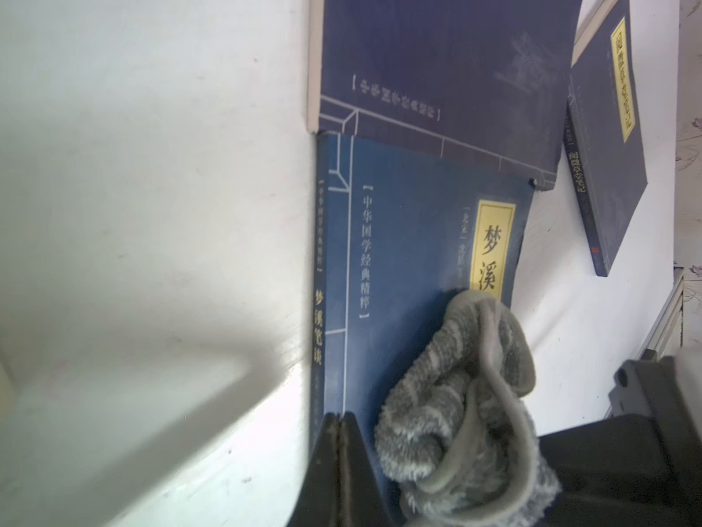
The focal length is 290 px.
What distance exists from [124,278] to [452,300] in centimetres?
13.9

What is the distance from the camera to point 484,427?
129 mm

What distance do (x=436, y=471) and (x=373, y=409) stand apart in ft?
0.111

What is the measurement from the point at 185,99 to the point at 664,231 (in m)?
0.673

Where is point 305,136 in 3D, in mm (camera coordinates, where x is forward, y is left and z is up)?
(101, 16, 41)

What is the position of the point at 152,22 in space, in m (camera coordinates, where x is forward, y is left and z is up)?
(0.075, 0.052, 0.059)

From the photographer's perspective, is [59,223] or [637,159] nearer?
[59,223]

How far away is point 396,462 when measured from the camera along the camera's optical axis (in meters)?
0.128

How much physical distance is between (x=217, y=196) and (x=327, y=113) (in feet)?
0.147

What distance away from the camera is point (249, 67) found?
0.292 ft

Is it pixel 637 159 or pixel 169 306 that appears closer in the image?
pixel 169 306

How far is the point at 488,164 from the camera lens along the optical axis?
0.159 meters

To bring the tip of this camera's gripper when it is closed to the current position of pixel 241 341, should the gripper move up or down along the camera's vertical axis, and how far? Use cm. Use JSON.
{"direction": "up", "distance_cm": 2.5}

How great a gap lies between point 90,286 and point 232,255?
0.036 meters

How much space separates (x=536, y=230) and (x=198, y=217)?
0.220 metres

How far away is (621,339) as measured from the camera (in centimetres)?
37.5

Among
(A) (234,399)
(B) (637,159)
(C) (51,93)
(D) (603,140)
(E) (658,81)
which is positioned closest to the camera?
(C) (51,93)

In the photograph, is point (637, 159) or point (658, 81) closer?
point (637, 159)

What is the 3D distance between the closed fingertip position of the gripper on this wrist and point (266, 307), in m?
0.045

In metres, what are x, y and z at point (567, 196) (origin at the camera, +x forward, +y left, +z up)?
(0.243, -0.175, 0.051)

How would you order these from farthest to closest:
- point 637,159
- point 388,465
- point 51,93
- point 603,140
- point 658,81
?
point 658,81, point 637,159, point 603,140, point 388,465, point 51,93

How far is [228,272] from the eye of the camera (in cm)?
9.4

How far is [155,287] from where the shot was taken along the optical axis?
0.082m

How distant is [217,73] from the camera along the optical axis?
85 millimetres

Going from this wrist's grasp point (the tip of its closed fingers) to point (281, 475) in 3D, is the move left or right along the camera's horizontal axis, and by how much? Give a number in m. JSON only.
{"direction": "left", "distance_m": 0.025}

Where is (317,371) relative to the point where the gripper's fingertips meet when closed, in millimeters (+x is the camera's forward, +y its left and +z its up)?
(21, 11, 10)

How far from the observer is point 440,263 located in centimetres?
14.6
